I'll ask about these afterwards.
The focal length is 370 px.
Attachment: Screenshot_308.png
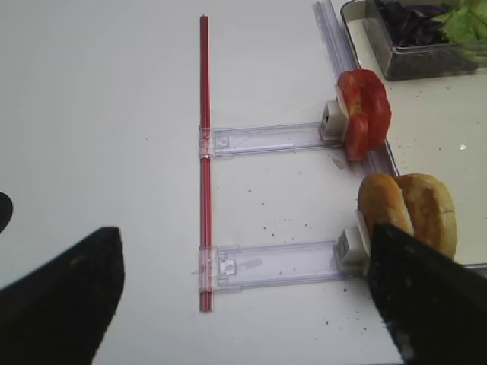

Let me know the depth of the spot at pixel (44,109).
449 mm
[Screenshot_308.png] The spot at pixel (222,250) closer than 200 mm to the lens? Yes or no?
no
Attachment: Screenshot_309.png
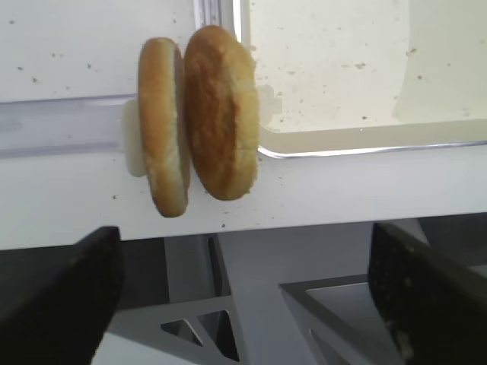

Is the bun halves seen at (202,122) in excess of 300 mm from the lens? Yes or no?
no
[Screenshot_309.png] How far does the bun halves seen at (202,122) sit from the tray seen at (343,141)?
93 mm
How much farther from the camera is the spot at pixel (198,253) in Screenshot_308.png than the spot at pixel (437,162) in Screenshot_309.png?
78 mm
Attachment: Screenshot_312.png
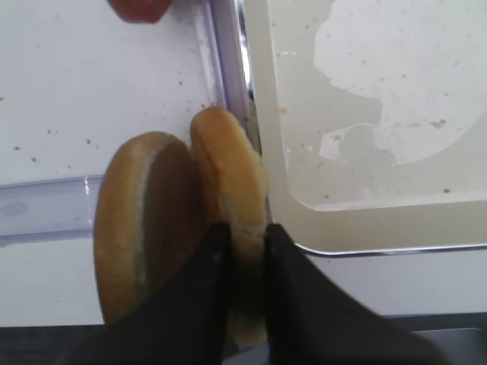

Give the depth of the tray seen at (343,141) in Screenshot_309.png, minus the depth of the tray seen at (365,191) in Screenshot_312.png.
53 mm
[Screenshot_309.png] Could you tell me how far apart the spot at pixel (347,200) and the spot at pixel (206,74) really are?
144 mm
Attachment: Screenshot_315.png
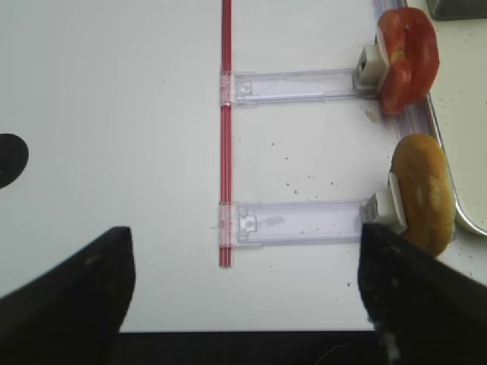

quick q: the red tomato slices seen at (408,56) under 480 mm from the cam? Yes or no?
yes
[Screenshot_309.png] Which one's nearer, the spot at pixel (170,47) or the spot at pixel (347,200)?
the spot at pixel (170,47)
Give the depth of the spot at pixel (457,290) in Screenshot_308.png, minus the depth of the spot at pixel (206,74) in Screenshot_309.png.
-102 mm
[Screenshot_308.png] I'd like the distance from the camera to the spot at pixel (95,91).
461 mm
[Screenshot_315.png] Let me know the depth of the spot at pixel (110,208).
338 mm
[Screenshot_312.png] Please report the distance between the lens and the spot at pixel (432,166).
175 mm
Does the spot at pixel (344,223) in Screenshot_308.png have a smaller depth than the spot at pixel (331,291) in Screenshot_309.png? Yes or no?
yes
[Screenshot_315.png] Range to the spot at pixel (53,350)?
73 mm
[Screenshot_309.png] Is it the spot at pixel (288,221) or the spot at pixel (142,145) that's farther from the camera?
the spot at pixel (288,221)
